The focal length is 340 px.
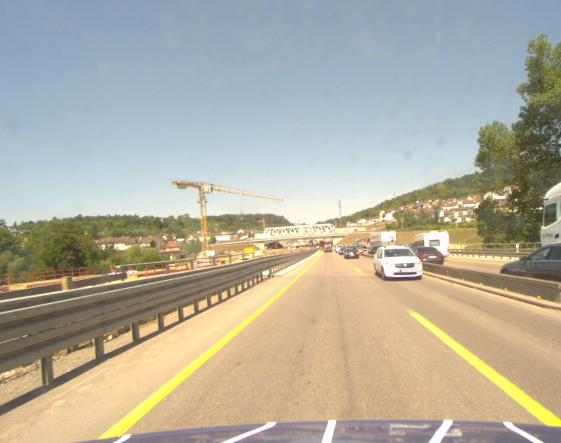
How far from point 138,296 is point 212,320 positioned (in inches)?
101

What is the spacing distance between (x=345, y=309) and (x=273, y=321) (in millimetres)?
2041

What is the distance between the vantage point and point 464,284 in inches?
435

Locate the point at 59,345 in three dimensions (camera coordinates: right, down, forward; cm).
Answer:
(-275, 160, 473)

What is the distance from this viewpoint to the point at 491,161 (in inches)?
1584

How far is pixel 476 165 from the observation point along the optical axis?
138 ft

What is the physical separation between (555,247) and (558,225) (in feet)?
2.76

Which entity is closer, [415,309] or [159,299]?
[159,299]

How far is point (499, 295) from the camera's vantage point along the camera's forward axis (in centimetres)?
854

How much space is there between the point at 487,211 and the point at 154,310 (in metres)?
47.3

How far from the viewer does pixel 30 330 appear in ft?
14.3

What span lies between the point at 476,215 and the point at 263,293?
140ft

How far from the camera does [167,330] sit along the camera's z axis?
8172mm

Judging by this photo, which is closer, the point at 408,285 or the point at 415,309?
the point at 415,309

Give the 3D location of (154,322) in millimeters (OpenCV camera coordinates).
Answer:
(-2454, 2055, 7207)

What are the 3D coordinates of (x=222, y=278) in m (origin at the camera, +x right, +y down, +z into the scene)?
(-1.78, 1.92, 11.50)

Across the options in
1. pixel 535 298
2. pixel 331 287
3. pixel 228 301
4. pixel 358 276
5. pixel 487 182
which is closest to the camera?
pixel 535 298

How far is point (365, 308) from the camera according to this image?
882 centimetres

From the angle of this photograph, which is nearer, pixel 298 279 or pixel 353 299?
pixel 353 299

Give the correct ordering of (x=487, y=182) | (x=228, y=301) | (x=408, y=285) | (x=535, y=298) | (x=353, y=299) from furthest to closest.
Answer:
(x=487, y=182) → (x=408, y=285) → (x=228, y=301) → (x=353, y=299) → (x=535, y=298)

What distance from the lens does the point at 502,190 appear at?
38.9m

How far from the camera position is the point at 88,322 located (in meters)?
5.33

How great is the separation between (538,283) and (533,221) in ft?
126
